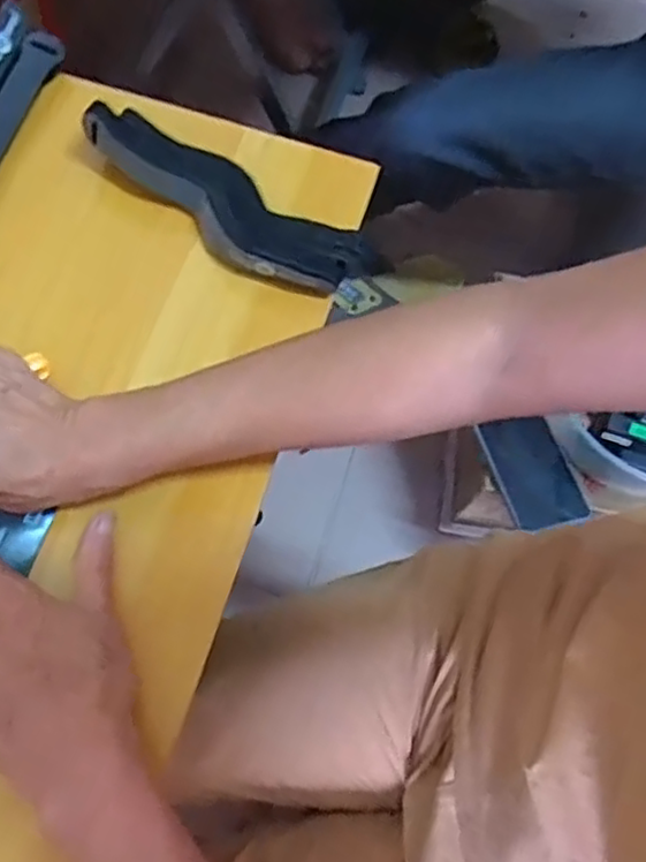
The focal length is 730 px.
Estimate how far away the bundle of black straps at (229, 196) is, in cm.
44.6
